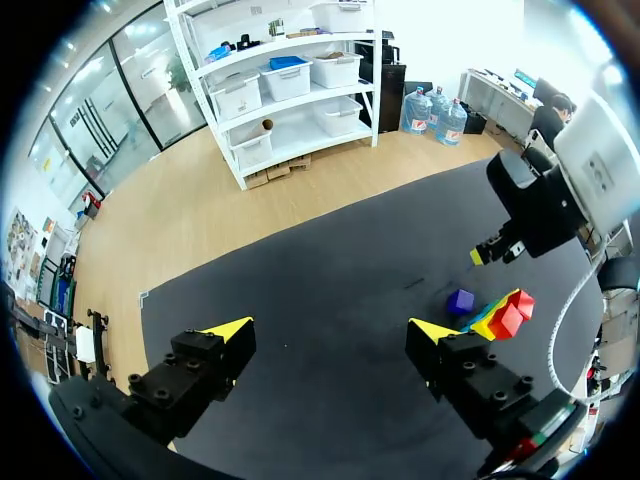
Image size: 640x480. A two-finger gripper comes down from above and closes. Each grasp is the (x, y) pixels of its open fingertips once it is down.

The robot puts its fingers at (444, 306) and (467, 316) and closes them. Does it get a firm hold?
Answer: Yes

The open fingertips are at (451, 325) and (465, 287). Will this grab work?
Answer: Yes

